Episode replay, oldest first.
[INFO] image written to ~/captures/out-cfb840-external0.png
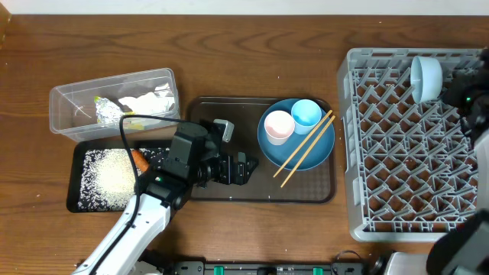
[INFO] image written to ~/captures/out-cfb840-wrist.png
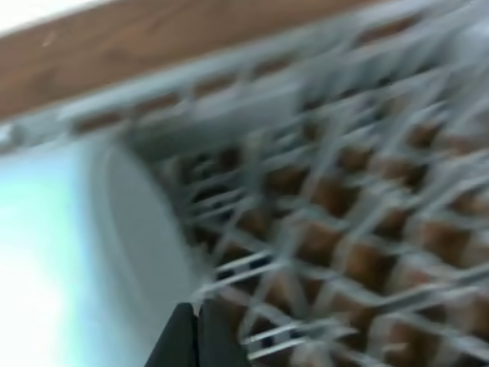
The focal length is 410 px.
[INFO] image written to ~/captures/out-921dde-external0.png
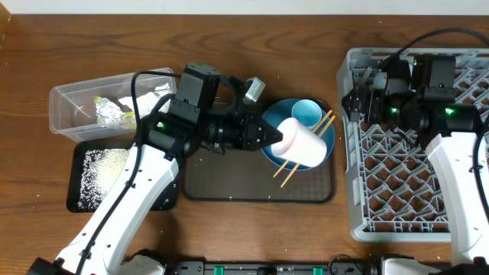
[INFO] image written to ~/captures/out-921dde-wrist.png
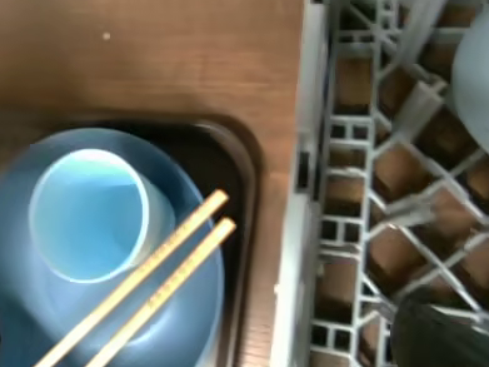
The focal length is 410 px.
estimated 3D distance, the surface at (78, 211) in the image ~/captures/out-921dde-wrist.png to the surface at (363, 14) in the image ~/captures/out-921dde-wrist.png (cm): 23.5
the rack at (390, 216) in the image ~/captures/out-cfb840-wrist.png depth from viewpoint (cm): 30.0
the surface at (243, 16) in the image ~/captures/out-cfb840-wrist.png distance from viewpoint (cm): 38.9
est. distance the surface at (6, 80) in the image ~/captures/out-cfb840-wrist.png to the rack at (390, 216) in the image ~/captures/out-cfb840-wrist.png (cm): 35.3
